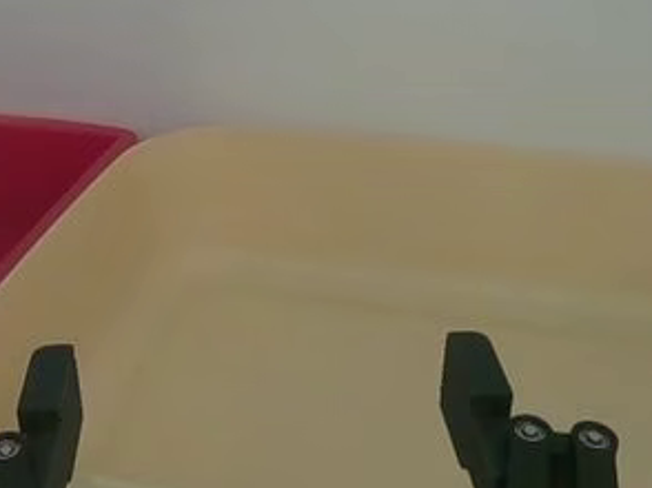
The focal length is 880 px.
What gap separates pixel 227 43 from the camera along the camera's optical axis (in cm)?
44.1

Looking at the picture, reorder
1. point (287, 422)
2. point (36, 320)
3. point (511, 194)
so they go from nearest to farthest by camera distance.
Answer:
point (36, 320) < point (287, 422) < point (511, 194)

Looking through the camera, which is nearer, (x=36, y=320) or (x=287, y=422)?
(x=36, y=320)

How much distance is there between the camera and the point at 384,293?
45.6 cm

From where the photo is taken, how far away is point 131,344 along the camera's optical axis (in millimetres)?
401

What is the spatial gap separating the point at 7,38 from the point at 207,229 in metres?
0.154

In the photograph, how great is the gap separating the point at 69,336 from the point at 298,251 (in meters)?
0.149

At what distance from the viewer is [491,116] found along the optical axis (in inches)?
16.99

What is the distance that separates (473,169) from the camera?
428 mm

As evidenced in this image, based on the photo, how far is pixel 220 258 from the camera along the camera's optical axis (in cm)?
46.4

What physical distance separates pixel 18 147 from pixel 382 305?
21.3 centimetres

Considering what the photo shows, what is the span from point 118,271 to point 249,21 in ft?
0.466

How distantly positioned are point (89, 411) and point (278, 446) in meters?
0.080

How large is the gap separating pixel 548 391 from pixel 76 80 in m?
0.286

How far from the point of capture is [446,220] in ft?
1.453

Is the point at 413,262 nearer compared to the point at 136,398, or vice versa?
the point at 136,398

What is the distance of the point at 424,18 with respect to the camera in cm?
41.8

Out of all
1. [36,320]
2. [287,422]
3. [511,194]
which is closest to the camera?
[36,320]

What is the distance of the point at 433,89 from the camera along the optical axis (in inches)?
17.05

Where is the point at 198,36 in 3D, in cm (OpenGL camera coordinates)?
(-6.6, 10.8, -44.2)

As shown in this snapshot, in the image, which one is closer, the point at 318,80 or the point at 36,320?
the point at 36,320

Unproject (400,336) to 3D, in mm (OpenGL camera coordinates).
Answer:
(34, -43, -429)

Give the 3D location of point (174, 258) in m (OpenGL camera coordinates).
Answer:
(-0.079, -0.007, -0.449)
